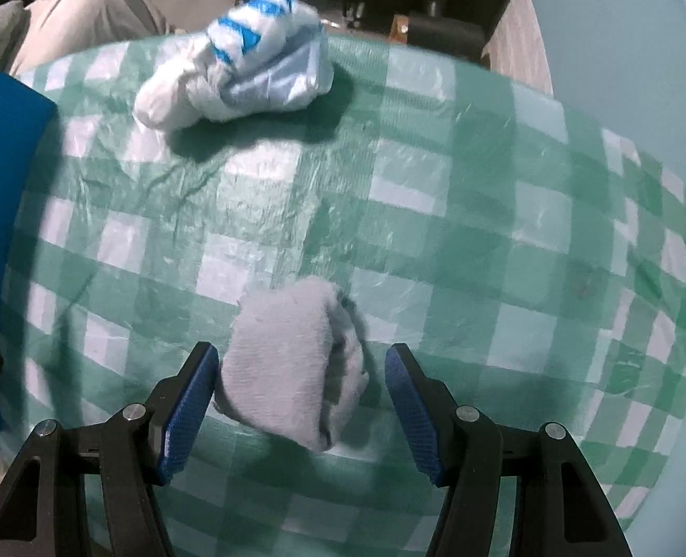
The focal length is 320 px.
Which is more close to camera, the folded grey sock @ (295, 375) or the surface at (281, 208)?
folded grey sock @ (295, 375)
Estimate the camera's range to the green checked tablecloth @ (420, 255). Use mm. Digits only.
136
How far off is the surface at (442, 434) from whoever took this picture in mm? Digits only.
71
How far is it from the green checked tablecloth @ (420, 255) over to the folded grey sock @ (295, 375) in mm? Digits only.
74
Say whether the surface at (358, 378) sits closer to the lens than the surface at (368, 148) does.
Yes.
